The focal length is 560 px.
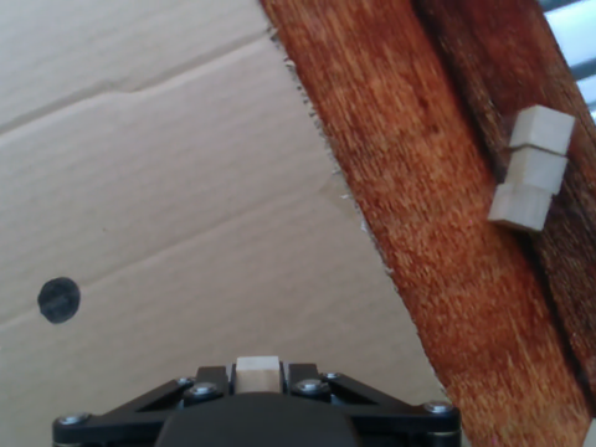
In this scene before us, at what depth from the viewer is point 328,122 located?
29.5 centimetres

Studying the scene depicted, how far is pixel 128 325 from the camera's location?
277mm

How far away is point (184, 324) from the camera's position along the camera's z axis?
0.916ft

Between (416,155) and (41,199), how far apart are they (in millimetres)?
193

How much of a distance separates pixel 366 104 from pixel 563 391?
18.1cm

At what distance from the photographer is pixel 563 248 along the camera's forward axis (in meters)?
0.304

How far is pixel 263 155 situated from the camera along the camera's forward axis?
0.285m

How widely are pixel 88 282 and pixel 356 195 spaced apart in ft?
0.473

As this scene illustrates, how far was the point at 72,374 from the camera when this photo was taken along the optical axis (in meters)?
0.275

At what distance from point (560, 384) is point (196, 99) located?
239mm

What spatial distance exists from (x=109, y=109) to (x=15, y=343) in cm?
12.6

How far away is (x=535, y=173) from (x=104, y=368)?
0.767 ft

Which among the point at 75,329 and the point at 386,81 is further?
the point at 386,81

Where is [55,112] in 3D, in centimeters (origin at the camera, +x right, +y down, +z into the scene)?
(-12.2, -5.6, 27.6)

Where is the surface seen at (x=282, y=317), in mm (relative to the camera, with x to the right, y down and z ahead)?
(-8, 47, 284)

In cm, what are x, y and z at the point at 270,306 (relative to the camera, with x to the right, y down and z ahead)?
(-1.4, 4.2, 28.3)

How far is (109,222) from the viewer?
277 mm

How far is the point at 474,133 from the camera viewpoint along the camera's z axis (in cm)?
30.0

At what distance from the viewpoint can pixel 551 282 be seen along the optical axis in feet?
0.995
